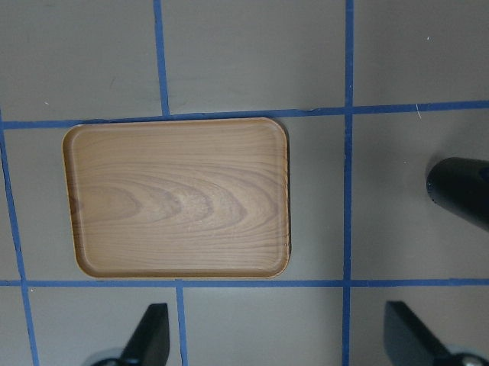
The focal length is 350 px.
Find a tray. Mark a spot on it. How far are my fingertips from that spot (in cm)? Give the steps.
Where the fingertips would meet: pixel (273, 310), depth ≈ 16.0 cm
Tray: pixel (184, 198), depth ≈ 49.3 cm
Forward = object depth - fingertip depth = 49.3 - 16.0 = 33.3 cm
Right of the fingertips ≈ -10.0 cm
Down from the fingertips ≈ -3.6 cm
Straight-line distance = √(forward² + right² + down²) = √(33.3² + (-10.0)² + (-3.6)²) = 35.0 cm
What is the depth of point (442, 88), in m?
0.44
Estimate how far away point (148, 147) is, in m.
0.48
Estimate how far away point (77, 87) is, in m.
0.48
